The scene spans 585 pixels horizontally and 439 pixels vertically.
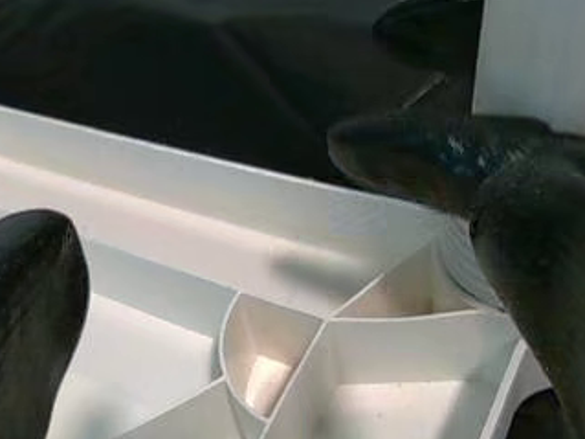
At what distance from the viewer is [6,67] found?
385mm

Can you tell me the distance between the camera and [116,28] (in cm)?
40.3

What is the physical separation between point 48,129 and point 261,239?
0.336 ft

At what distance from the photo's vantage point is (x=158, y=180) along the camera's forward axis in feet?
0.914

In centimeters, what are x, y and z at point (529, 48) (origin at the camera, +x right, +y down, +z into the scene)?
(4.8, -3.5, 15.3)

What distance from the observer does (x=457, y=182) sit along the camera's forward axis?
0.548 ft

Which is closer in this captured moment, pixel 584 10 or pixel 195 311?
pixel 584 10

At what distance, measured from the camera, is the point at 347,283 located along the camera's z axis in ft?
0.820

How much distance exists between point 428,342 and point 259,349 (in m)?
0.050

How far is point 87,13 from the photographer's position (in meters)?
0.417

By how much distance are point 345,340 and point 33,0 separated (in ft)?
1.052

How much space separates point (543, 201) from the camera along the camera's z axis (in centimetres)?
9.2

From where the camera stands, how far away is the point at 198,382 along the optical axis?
227mm

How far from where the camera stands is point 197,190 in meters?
0.272

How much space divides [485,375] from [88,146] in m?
0.167

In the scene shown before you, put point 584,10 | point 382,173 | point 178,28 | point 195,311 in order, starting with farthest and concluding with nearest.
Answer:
point 178,28 > point 195,311 > point 382,173 > point 584,10

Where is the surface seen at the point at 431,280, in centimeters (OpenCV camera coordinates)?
(4.2, 1.8, 23.8)

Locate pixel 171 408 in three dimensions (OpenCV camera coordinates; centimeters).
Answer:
(-3.4, 5.2, 20.9)

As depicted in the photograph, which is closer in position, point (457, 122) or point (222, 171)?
point (457, 122)

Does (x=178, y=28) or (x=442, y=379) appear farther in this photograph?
(x=178, y=28)

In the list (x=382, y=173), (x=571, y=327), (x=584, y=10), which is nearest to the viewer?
(x=571, y=327)

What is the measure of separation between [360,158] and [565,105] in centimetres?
5.3

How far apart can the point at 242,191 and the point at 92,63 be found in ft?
0.536
